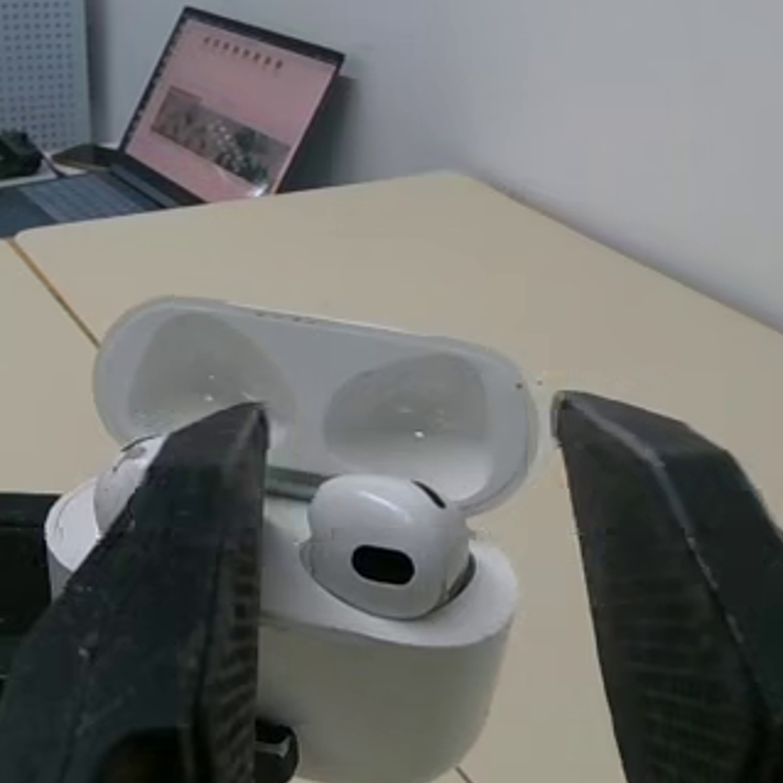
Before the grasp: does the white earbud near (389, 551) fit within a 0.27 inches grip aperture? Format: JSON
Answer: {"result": false}
